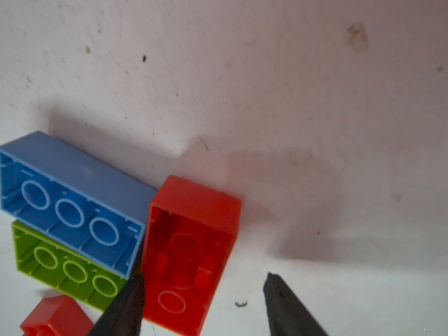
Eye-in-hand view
Prompt: Turn this picture through a half turn: is the lime green lego at [46, 260] then on the right or left of it?
(a) right
(b) left
Response: (a)

Prompt: From the camera's perspective, should a hand pushing the lime green lego at [46, 260] sideways away from the gripper start on its right or left side?
(a) right
(b) left
Response: (a)

Prompt: If detections are sorted by top-left-origin y in descending order, which comes first, the blue brick at [79, 200] or the lime green lego at [46, 260]?
(a) the blue brick
(b) the lime green lego
Response: (b)

